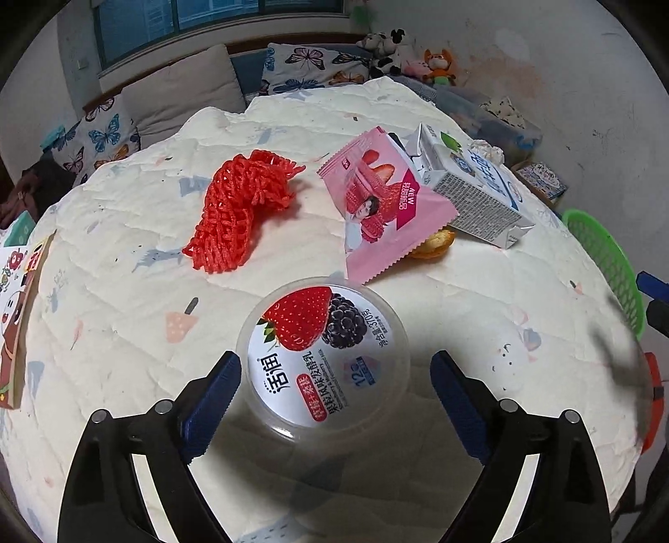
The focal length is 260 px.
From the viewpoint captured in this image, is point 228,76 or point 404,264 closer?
point 404,264

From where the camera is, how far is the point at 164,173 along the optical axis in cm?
24.3

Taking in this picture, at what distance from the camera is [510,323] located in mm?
150

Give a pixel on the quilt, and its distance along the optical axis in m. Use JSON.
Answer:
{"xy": [126, 376], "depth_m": 0.124}

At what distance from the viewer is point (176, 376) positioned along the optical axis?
0.418 ft

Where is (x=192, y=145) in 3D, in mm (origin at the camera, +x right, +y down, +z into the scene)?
(-191, -189, 276)

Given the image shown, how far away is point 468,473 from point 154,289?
0.788 feet

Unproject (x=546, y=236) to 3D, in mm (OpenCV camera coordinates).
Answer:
(227, -51, 201)

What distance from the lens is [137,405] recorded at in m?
0.11

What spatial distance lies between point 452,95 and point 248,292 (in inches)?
41.98

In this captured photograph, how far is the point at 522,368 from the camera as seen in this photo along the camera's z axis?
132mm

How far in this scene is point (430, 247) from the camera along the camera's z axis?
0.525 feet

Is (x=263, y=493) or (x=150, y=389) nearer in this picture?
(x=263, y=493)

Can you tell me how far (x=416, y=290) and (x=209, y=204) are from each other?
153mm

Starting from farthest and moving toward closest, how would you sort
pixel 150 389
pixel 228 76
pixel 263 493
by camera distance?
pixel 228 76
pixel 150 389
pixel 263 493

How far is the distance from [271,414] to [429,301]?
115 mm

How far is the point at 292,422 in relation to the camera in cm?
10.4

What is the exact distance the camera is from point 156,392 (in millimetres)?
121
